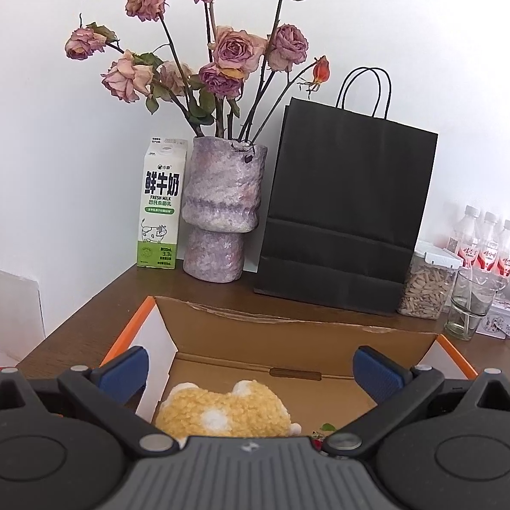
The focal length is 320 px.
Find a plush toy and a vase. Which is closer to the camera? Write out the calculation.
Plush toy: at (250, 411), depth ≈ 21.2 cm
Vase: at (221, 196), depth ≈ 48.7 cm
Compare the depths: 21.2 < 48.7
Closer: plush toy
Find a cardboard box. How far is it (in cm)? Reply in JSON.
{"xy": [209, 347], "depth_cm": 33.3}
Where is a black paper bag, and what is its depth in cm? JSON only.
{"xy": [353, 176], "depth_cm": 47.9}
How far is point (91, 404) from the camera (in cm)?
7.1
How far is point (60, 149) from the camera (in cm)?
60.9
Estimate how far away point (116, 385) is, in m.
0.10
